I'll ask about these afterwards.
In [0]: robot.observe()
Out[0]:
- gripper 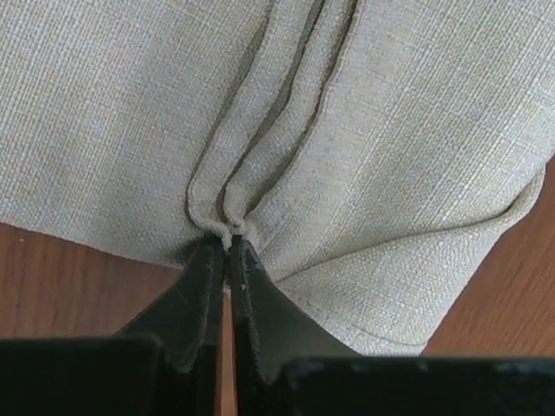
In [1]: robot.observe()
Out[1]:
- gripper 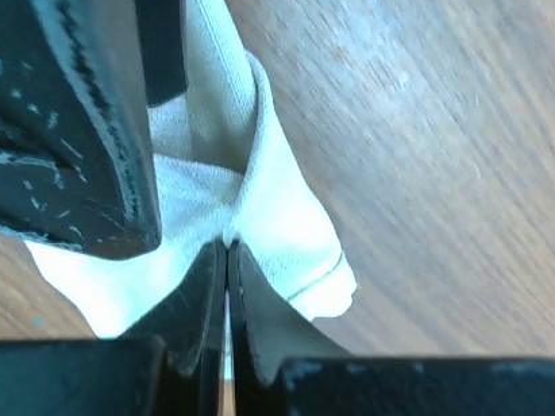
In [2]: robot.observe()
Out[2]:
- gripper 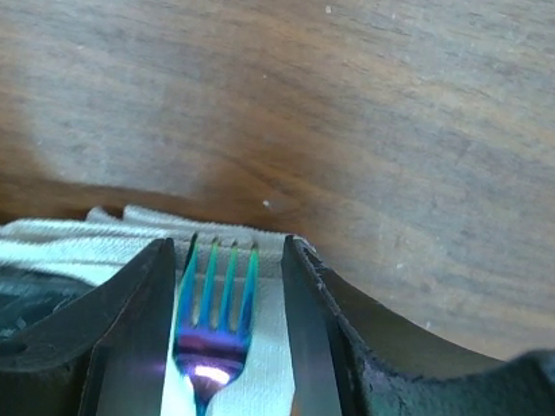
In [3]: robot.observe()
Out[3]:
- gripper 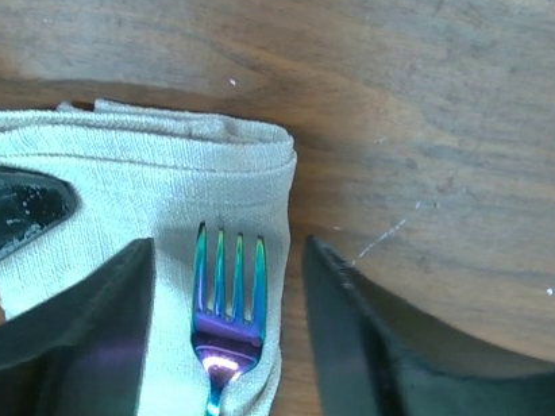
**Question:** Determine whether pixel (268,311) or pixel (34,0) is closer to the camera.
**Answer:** It's pixel (34,0).

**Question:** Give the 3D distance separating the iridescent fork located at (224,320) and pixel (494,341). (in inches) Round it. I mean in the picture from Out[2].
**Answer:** Straight line: 3 in.

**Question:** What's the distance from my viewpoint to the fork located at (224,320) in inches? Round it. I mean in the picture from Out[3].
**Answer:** I'd say 6 in.

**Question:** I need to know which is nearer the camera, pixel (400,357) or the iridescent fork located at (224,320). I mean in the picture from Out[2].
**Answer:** It looks like pixel (400,357) is nearer.

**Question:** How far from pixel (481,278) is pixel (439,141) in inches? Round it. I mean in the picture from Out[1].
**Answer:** About 2 in.

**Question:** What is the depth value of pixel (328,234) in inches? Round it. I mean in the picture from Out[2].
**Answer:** Its depth is about 7 in.

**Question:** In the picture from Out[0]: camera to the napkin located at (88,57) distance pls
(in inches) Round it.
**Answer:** I'd estimate 5 in.

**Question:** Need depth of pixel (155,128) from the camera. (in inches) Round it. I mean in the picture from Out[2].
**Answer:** 6 in.

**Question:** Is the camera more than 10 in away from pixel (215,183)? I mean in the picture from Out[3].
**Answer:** No.

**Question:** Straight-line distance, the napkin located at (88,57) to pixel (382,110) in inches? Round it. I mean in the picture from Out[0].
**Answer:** Roughly 3 in.

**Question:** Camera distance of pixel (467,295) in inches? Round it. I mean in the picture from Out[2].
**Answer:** It's about 7 in away.

